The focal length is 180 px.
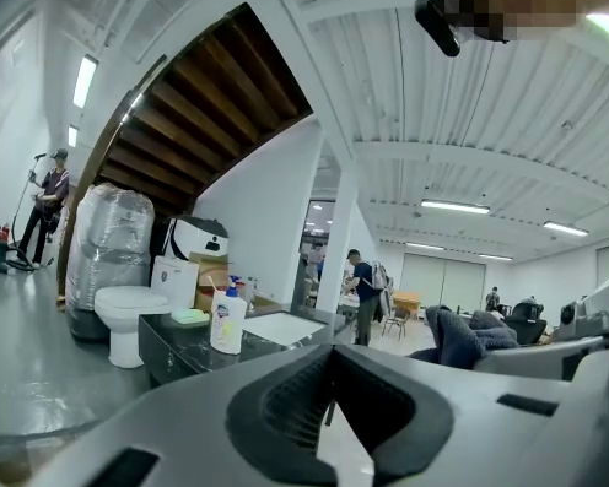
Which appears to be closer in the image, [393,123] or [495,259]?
[393,123]

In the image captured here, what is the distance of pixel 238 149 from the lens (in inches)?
79.67

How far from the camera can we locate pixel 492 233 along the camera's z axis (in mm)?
3185

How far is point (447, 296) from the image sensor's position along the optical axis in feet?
13.114

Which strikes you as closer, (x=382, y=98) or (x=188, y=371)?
(x=188, y=371)

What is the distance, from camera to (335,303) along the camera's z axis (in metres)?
2.280

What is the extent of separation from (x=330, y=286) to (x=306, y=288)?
1.311 feet

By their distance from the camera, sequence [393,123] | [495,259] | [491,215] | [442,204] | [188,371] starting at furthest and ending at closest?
[495,259] → [491,215] → [442,204] → [393,123] → [188,371]

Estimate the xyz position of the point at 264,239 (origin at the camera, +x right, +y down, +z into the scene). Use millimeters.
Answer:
(-388, -37, 1807)

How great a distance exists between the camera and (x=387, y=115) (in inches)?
66.98

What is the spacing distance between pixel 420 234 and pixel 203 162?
4.771 metres

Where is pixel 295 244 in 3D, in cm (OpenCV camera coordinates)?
(-8.5, 1.1, 170.1)

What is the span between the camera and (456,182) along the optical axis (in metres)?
2.319

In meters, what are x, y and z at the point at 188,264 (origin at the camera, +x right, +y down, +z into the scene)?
(-0.820, 0.137, 1.221)

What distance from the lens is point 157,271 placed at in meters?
1.195

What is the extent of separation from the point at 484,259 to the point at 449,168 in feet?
11.549

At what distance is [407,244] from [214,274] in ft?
15.184

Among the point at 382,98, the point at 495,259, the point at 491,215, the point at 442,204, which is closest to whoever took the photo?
the point at 382,98

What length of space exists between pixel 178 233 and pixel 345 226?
6.143 feet

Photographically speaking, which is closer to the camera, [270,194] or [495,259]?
[270,194]

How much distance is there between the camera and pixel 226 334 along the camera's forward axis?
426mm

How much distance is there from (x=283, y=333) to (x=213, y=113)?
2.019 meters

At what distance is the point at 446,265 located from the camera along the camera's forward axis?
4.216 m
